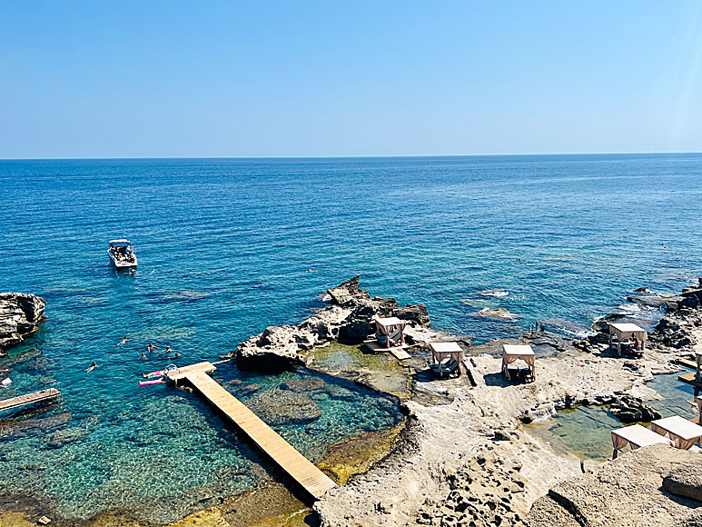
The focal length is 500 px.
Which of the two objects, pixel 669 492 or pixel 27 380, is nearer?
pixel 669 492

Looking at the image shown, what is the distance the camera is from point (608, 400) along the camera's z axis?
33731 millimetres

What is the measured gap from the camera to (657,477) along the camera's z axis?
62.7 feet

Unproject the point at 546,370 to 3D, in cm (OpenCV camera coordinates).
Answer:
(1532, 839, 3900)

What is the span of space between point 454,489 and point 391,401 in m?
11.9

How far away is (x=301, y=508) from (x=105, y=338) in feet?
103

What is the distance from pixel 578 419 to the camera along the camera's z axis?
31952mm

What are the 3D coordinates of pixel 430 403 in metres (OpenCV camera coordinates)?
(5.43, 9.66, 34.15)

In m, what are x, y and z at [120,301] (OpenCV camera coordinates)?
(-27.14, 4.46, 58.28)

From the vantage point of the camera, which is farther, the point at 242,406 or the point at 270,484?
the point at 242,406

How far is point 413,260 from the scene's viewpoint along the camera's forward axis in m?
76.5

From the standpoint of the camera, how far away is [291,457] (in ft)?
92.6

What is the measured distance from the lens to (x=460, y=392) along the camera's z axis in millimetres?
35625

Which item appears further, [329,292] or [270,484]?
[329,292]

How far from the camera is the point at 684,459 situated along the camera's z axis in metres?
20.1

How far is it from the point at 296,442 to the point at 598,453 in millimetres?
17431

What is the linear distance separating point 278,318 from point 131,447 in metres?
23.2

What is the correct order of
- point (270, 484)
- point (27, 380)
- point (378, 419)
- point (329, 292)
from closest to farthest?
point (270, 484) → point (378, 419) → point (27, 380) → point (329, 292)

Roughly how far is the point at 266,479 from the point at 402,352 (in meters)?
19.2

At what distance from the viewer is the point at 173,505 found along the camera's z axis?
25204 mm

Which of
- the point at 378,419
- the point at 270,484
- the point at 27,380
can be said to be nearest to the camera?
the point at 270,484

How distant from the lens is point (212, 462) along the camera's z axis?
93.8ft

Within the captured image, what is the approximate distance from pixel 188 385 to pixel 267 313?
16301 millimetres
